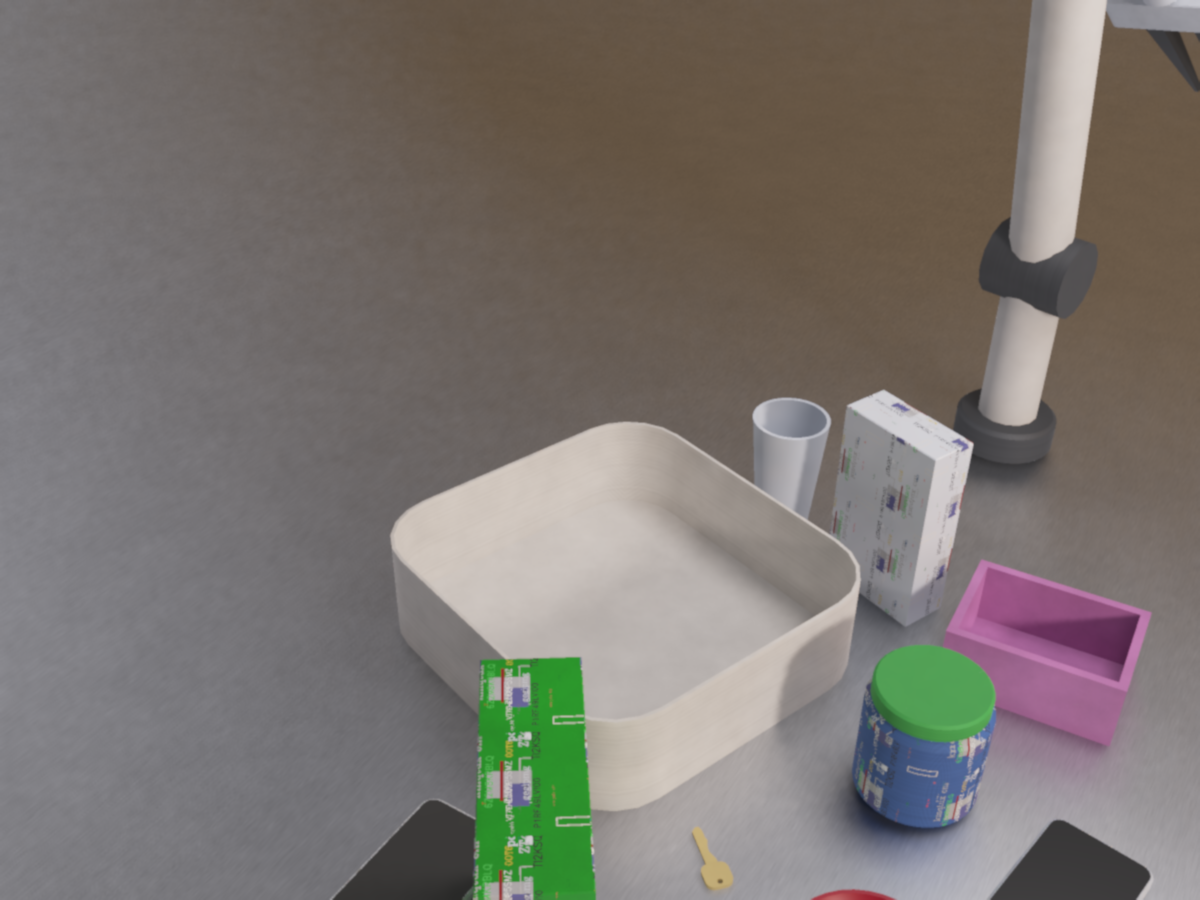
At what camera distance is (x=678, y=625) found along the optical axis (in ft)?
3.62

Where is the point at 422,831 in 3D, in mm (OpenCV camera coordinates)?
(-122, 262, 917)

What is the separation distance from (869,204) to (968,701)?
3.466ft

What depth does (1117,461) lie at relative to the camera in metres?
1.31

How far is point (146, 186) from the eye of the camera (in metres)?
1.85

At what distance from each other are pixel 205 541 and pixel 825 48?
5.312 feet

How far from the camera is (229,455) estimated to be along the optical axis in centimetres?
130.6

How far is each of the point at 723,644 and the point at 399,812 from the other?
29.7cm

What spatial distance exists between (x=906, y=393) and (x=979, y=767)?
57.6cm

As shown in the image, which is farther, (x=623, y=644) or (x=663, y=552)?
(x=663, y=552)

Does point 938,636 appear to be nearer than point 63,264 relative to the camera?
Yes

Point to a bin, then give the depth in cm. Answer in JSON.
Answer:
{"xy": [632, 598], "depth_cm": 113.0}

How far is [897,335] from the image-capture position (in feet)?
4.98

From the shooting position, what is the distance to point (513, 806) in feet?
2.27

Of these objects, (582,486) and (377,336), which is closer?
(582,486)

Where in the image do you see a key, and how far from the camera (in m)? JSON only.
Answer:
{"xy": [711, 865], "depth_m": 0.902}

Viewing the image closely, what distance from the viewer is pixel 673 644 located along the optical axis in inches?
42.63

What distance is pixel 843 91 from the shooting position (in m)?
2.19

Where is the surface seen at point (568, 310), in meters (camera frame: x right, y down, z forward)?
(-0.037, -0.163, 1.559)
